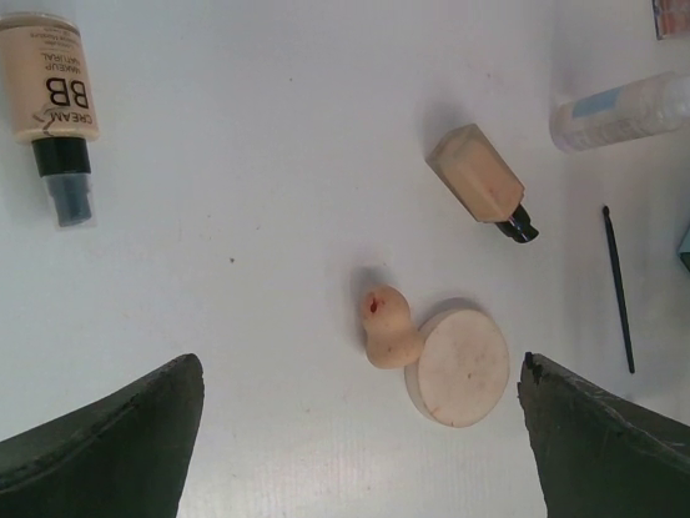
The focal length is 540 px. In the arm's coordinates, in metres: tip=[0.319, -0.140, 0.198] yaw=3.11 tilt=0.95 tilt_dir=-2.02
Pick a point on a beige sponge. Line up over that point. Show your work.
Beige sponge: at (387, 331)
Going straight down, the gripper lands at: (203, 322)
Error right in the picture ~ 0.108 m
Error up in the picture ~ -0.009 m
Picture right, in the arm's axes = (cos(yaw), sin(yaw)) = (cos(3.11), sin(3.11)) = (-1.000, 0.032)
Picture up, in the arm's axes = (-sin(yaw), cos(yaw)) = (-0.032, -1.000)
Move = error right * picture right + error up * picture up = 0.108 * (-1.000, 0.032) + (-0.009) * (-0.032, -1.000) = (-0.108, 0.012) m
Goal = tip + move = (0.319, -0.140) + (-0.108, 0.012) = (0.211, -0.128) m
Distance to move = sqrt((-0.108)**2 + 0.012**2) = 0.109 m
Lined up before the move (within 0.02 m)? 0.109 >= 0.02, so no
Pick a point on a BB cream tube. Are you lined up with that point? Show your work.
BB cream tube: at (48, 100)
Going straight down, the gripper lands at: (203, 322)
Error right in the picture ~ -0.075 m
Error up in the picture ~ 0.106 m
Picture right, in the arm's axes = (cos(yaw), sin(yaw)) = (cos(3.11), sin(3.11)) = (-1.000, 0.032)
Picture up, in the arm's axes = (-sin(yaw), cos(yaw)) = (-0.032, -1.000)
Move = error right * picture right + error up * picture up = -0.075 * (-1.000, 0.032) + 0.106 * (-0.032, -1.000) = (0.072, -0.108) m
Goal = tip + move = (0.319, -0.140) + (0.072, -0.108) = (0.391, -0.248) m
Distance to move = sqrt(0.072**2 + (-0.108)**2) = 0.130 m
Lined up (within 0.02 m)? 0.130 >= 0.02, so no
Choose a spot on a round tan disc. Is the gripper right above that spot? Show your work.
Round tan disc: at (462, 368)
Going straight down, the gripper lands at: (203, 322)
Error right in the picture ~ 0.184 m
Error up in the picture ~ -0.042 m
Picture right, in the arm's axes = (cos(yaw), sin(yaw)) = (cos(3.11), sin(3.11)) = (-1.000, 0.032)
Picture up, in the arm's axes = (-sin(yaw), cos(yaw)) = (-0.032, -1.000)
Move = error right * picture right + error up * picture up = 0.184 * (-1.000, 0.032) + (-0.042) * (-0.032, -1.000) = (-0.183, 0.048) m
Goal = tip + move = (0.319, -0.140) + (-0.183, 0.048) = (0.136, -0.092) m
Distance to move = sqrt((-0.183)**2 + 0.048**2) = 0.189 m
Lined up (within 0.02 m)? 0.189 >= 0.02, so no
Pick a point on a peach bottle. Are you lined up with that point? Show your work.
Peach bottle: at (481, 181)
Going straight down, the gripper lands at: (203, 322)
Error right in the picture ~ 0.183 m
Error up in the picture ~ 0.092 m
Picture right, in the arm's axes = (cos(yaw), sin(yaw)) = (cos(3.11), sin(3.11)) = (-1.000, 0.032)
Picture up, in the arm's axes = (-sin(yaw), cos(yaw)) = (-0.032, -1.000)
Move = error right * picture right + error up * picture up = 0.183 * (-1.000, 0.032) + 0.092 * (-0.032, -1.000) = (-0.186, -0.086) m
Goal = tip + move = (0.319, -0.140) + (-0.186, -0.086) = (0.133, -0.226) m
Distance to move = sqrt((-0.186)**2 + (-0.086)**2) = 0.205 m
Lined up (within 0.02 m)? 0.205 >= 0.02, so no
